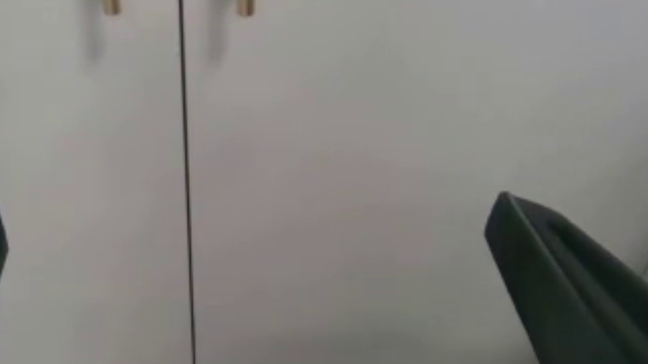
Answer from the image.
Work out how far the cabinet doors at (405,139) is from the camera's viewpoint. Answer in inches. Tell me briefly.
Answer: Measured from the camera, the cabinet doors at (405,139) is 19.9 inches away.
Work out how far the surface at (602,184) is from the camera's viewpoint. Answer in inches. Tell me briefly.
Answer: Measured from the camera, the surface at (602,184) is 22.2 inches away.
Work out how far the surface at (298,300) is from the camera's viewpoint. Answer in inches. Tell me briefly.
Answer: Measured from the camera, the surface at (298,300) is 24.1 inches away.
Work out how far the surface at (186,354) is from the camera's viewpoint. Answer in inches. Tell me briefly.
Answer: Measured from the camera, the surface at (186,354) is 25.4 inches away.
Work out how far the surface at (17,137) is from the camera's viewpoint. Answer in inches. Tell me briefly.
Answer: Measured from the camera, the surface at (17,137) is 17.8 inches away.
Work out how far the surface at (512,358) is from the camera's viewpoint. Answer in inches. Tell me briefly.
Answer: Measured from the camera, the surface at (512,358) is 28.1 inches away.
